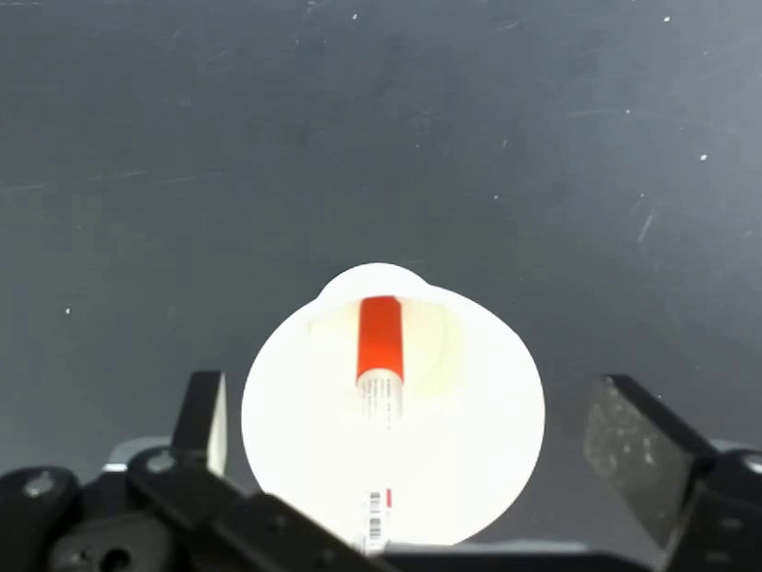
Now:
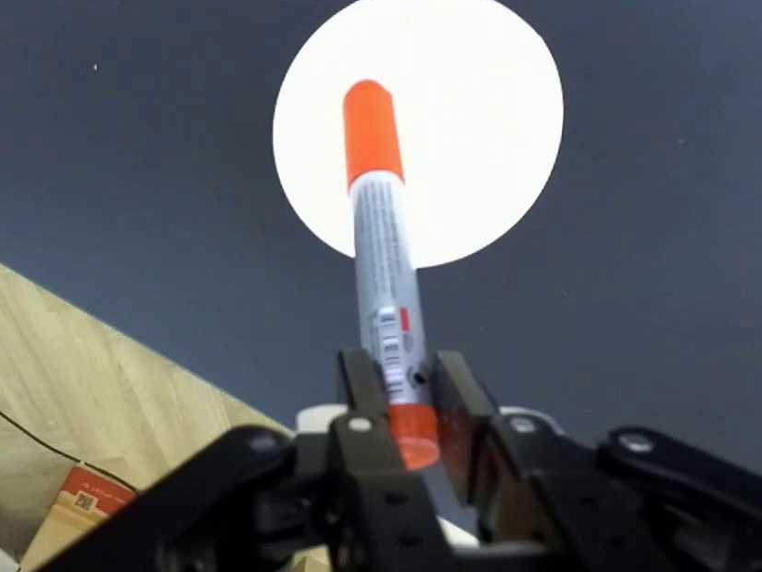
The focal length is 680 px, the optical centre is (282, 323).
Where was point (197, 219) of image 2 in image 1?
hidden
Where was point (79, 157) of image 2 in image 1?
[42, 394]
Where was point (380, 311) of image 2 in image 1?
moved
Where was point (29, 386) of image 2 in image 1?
out of view
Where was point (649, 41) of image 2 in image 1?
[616, 301]
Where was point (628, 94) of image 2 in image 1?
[601, 349]
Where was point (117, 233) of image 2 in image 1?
[77, 471]
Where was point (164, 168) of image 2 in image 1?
[131, 407]
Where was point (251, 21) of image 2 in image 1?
[224, 273]
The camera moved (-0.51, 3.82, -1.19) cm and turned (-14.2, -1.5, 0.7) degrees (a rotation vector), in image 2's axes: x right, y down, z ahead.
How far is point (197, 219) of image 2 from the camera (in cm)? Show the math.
In image 1: hidden, so can't triangulate
Estimated depth ≈ 35.8 cm
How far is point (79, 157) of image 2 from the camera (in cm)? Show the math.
In image 1: (42, 394)
Lens distortion: small
Corrected for the turn = (42, 394) rotated by (14.2, 1.5, -0.7) degrees = (61, 227)
Disparity in y = 227 - 157 = 70 px
Pixels from centre = 227 - 323 = -96 px
Depth = (focal length * move down - pixels from centre * move ahead) / disparity = (680 * 3.82 - (-96) * (-1.19)) / 70 = (2597.6 - 114.24) / 70 = 2483.36 / 70 = 35.5 cm
